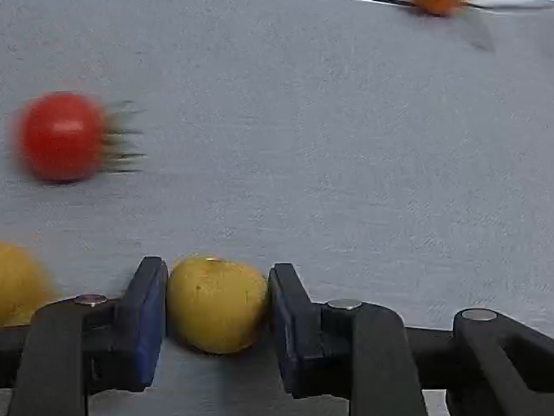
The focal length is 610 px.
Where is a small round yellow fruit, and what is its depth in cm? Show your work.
Location: (217, 303)
Opposite edges: (206, 353), (224, 259)
Apparent size = sqrt((224 - 206)**2 + (353 - 259)**2) = 96 px
Physical size ~ 2.2 cm
Distance = focal length * physical size / apparent size = 610 * 2.2 / 96 = 14.0 cm
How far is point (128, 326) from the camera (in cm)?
10.0
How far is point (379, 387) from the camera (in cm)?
7.2
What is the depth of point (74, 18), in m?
0.282
